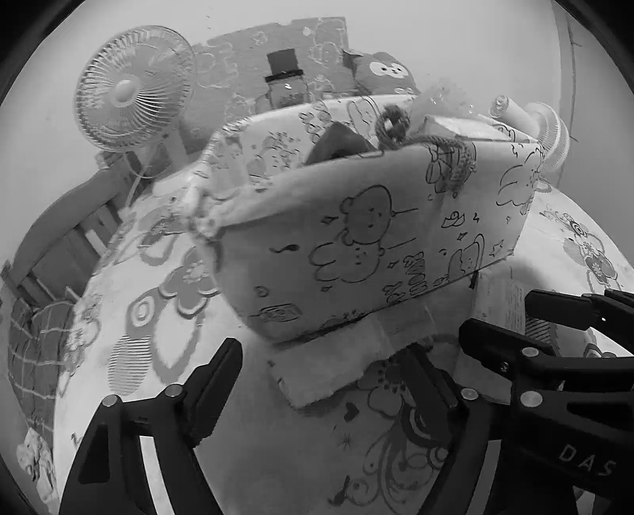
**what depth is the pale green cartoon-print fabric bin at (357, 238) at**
88 millimeters, roughly.

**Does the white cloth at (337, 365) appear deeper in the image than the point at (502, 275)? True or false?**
false

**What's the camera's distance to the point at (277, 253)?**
81 millimeters from the camera.

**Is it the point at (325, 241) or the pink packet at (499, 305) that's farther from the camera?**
It's the pink packet at (499, 305).

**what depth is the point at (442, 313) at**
137 millimeters from the camera.

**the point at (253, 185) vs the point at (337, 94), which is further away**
The point at (337, 94) sits farther back.

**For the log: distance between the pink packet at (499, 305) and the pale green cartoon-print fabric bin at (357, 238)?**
Around 118 millimeters, point to point.

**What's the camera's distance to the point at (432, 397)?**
Roughly 73 millimeters.

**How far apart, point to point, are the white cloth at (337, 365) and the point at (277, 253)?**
Best guess: 63 millimeters.

